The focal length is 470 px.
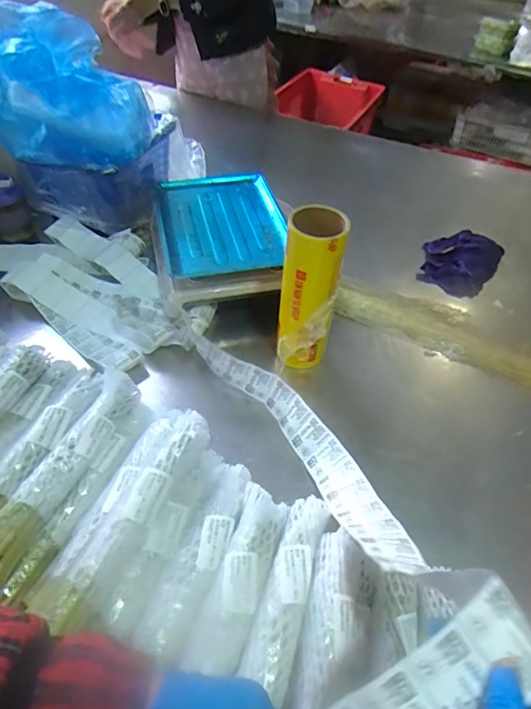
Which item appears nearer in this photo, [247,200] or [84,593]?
[84,593]

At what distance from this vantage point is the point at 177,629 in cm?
47.0

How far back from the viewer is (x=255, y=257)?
0.854 meters

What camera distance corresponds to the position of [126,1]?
0.871 m

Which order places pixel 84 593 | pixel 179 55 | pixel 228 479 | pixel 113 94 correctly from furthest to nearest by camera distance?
pixel 179 55
pixel 113 94
pixel 228 479
pixel 84 593

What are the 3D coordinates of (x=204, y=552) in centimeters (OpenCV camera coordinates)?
(-6.9, 22.2, 52.4)

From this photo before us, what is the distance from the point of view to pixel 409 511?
0.668 metres

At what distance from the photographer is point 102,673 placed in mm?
307

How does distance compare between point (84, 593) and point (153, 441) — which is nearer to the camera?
point (84, 593)

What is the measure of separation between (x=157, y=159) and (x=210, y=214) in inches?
8.21

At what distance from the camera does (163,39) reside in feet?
3.618

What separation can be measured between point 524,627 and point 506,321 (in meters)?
0.738

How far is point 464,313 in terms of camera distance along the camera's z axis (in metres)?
0.925

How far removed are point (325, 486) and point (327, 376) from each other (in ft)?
0.797

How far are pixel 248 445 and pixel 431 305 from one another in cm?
47.9

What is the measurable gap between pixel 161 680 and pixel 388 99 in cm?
276.2

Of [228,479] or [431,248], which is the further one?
[431,248]

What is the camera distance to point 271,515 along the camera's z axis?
56.2cm

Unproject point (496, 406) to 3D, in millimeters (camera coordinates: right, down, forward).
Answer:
(389, 88, 786)

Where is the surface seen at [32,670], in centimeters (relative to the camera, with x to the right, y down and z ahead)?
(-14.9, 20.2, 29.9)

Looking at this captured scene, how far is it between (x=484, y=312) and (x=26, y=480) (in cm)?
84.8

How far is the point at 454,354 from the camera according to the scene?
861mm

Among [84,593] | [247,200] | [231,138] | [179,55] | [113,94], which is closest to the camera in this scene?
[84,593]
